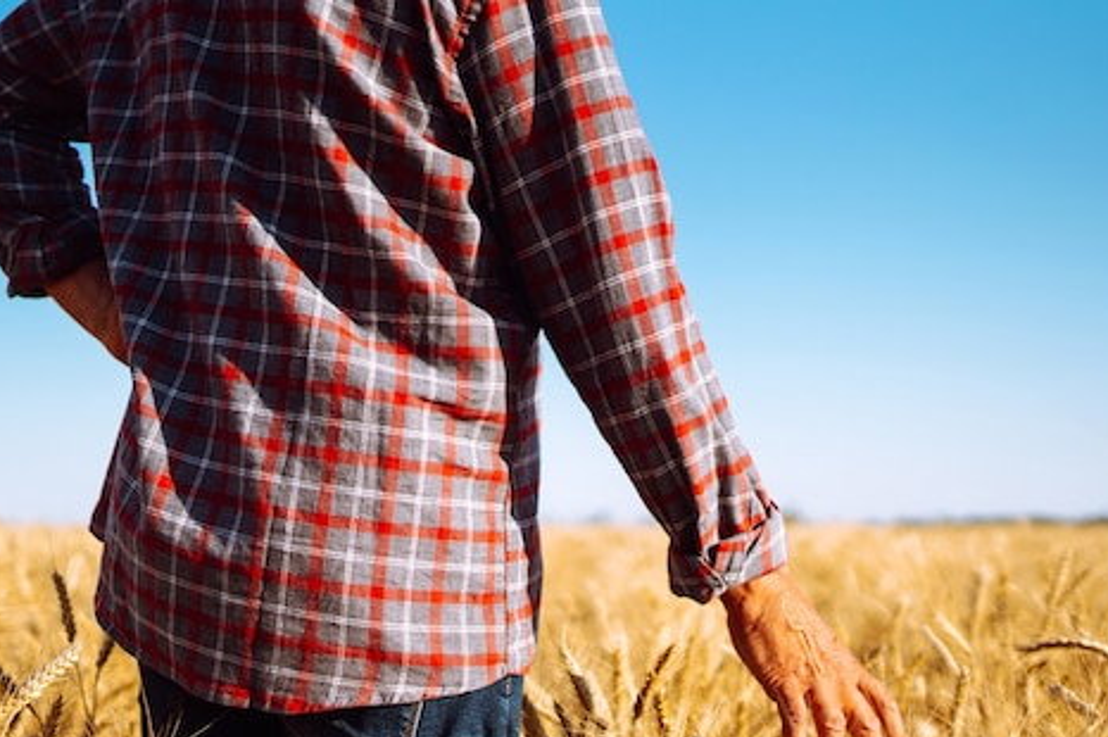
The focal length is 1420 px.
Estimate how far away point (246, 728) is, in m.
1.405
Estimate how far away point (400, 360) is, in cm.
130.1
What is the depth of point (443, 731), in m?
1.323
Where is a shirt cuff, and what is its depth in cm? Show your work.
Location: (728, 559)
Endpoints: (669, 583), (785, 533)
Apparent span = sqrt((785 - 669)**2 + (583 - 533)**2) = 126 px
Actual span ~ 12.2 cm
Depth = focal length * actual span / apparent span = 1420 * 12.2 / 126 = 137.5 cm
